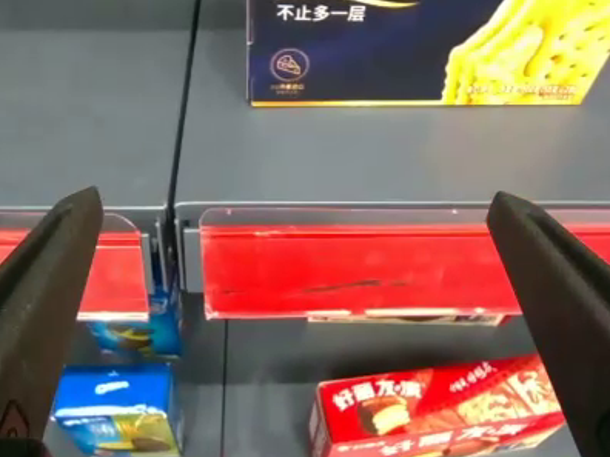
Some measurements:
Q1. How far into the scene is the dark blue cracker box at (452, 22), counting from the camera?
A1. Approximately 22.0cm.

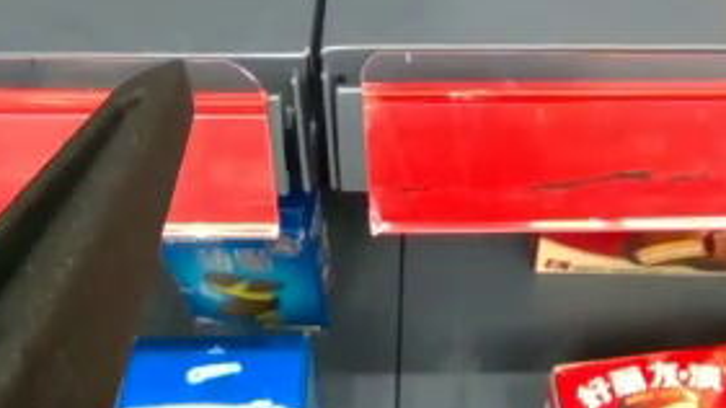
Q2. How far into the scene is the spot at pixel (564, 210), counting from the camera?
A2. Approximately 22.3cm.

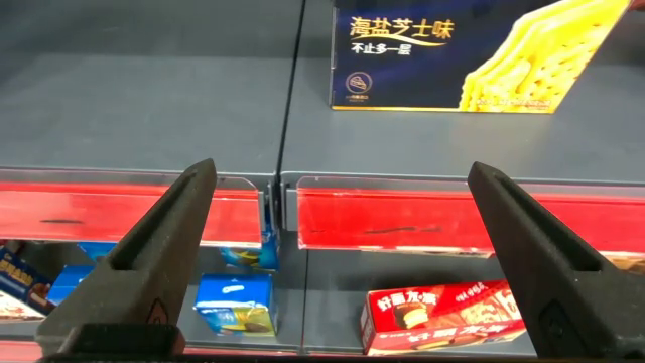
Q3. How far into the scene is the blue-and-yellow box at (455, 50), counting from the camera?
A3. Approximately 20.8cm.

